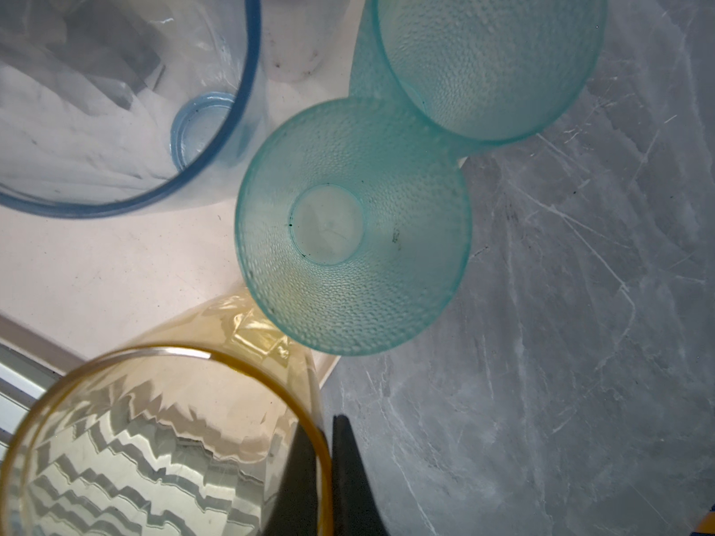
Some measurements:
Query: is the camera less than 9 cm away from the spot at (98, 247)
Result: no
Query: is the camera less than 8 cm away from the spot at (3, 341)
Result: no
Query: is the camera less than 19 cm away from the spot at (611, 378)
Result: no
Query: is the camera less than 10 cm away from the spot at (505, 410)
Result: no
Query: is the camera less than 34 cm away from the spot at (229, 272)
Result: yes
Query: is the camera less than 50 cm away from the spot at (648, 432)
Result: yes
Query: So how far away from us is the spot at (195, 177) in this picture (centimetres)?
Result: 6.6 cm
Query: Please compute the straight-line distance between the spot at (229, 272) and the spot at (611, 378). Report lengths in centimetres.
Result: 32.4 cm
